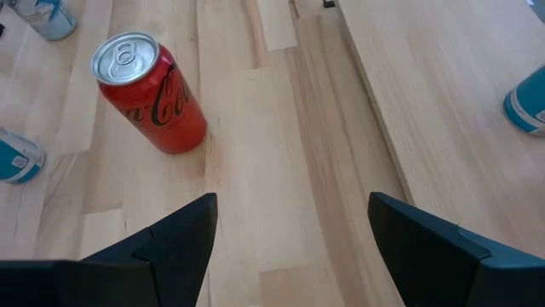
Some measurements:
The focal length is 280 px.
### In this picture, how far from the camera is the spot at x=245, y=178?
About 11.7 in.

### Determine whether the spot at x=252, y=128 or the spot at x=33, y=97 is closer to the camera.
The spot at x=252, y=128 sits closer.

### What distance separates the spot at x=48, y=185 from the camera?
12.4 in.

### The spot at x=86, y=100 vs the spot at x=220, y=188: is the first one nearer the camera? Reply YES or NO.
NO

